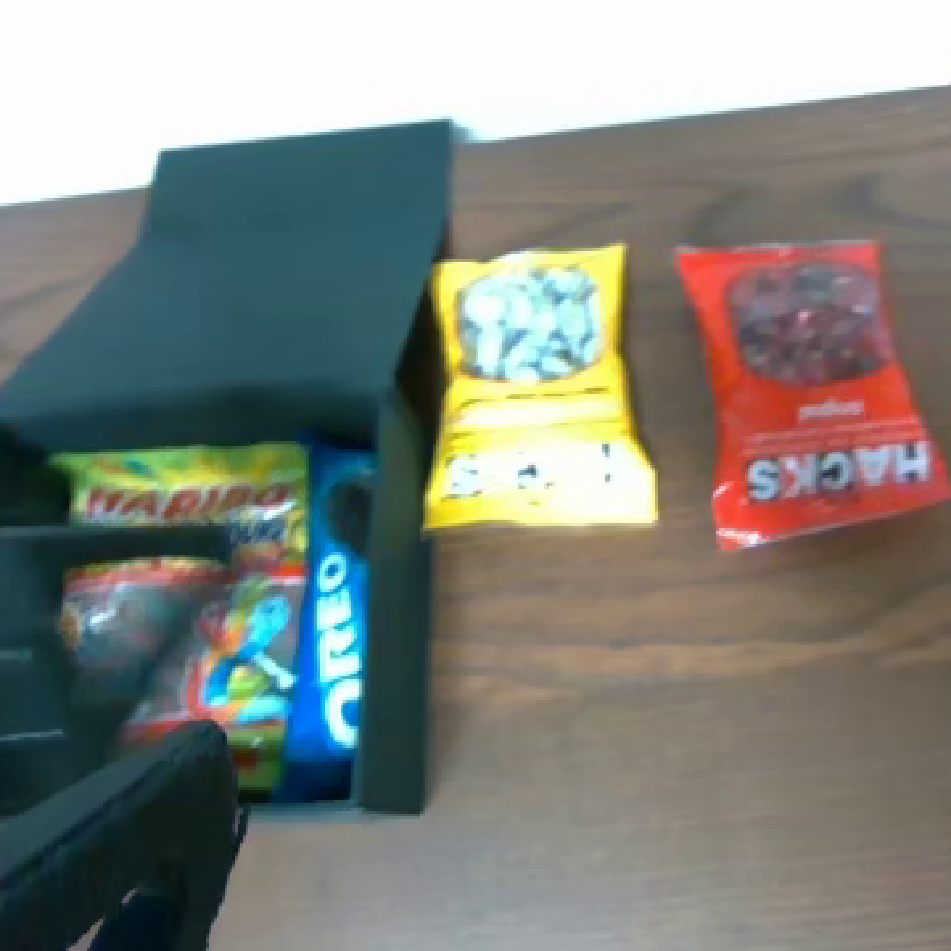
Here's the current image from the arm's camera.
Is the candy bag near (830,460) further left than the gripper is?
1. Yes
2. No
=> 2.
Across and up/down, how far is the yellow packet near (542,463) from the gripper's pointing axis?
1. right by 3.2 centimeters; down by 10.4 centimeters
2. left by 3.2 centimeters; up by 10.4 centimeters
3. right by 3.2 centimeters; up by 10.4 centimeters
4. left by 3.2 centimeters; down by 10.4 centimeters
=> 4.
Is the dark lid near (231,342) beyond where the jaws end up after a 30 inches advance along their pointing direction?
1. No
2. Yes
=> 1.
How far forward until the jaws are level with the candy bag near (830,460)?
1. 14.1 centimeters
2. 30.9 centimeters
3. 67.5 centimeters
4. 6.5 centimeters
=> 2.
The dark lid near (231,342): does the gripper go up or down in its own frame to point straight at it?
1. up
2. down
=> 2.
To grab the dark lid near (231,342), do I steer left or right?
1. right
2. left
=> 2.
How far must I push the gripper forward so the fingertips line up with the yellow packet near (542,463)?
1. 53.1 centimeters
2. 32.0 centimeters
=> 2.
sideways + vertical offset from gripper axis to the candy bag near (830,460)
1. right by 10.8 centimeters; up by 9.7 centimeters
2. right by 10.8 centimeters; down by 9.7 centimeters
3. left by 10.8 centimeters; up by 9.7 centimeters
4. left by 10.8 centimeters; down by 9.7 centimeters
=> 2.
